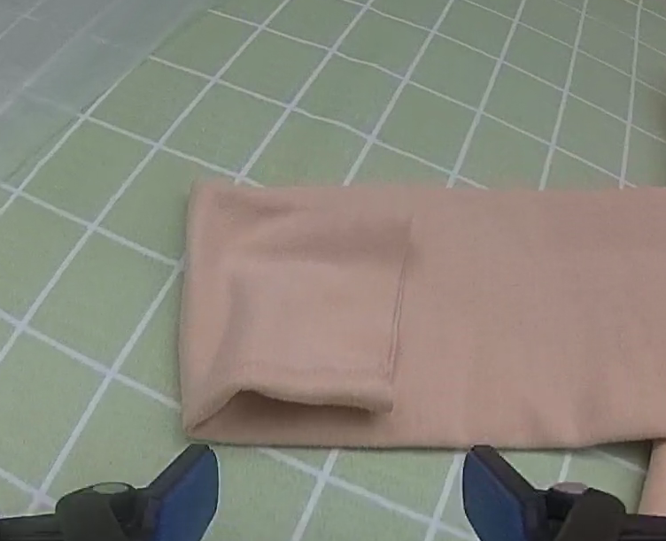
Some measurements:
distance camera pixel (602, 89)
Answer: around 33.5 centimeters
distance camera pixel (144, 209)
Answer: around 24.5 centimeters
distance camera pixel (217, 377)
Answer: around 19.9 centimeters
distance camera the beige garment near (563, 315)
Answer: around 24.7 centimeters
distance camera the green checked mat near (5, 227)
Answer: around 23.1 centimeters
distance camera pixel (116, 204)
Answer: around 24.4 centimeters
